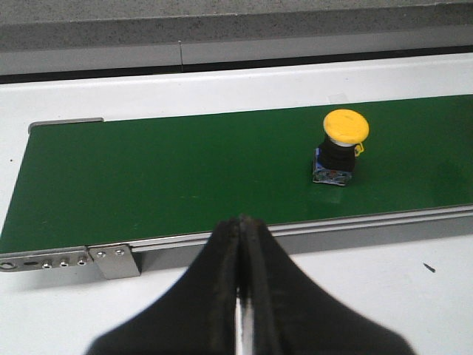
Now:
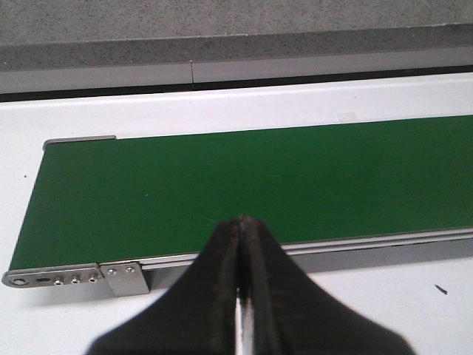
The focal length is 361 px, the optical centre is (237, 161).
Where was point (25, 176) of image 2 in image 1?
[11, 160]
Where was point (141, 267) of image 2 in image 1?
[131, 249]
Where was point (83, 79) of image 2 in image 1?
[69, 61]
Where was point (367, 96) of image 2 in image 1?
[358, 77]
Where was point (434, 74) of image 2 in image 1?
[425, 55]
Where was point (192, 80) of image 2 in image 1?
[181, 61]
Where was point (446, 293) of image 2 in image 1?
[434, 271]
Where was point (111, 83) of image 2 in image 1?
[98, 65]
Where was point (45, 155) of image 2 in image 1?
[31, 138]
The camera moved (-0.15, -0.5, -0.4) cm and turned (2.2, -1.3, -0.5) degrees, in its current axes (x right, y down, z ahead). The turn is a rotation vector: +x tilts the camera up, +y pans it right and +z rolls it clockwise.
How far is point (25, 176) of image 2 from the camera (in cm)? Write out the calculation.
Same point in image 1: (11, 160)
Lens distortion: small
Corrected for the turn = (11, 160) rotated by (-2.2, 1.3, 0.5) degrees = (22, 172)
Disparity in y = 172 − 176 = -4 px, too small to triangulate
Depth ≈ 45.4 cm
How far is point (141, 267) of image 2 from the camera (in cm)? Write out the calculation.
Same point in image 1: (131, 249)
Lens distortion: small
Corrected for the turn = (131, 249) rotated by (-2.2, 1.3, 0.5) degrees = (138, 262)
Disparity in y = 262 − 267 = -5 px, too small to triangulate
Depth ≈ 32.3 cm
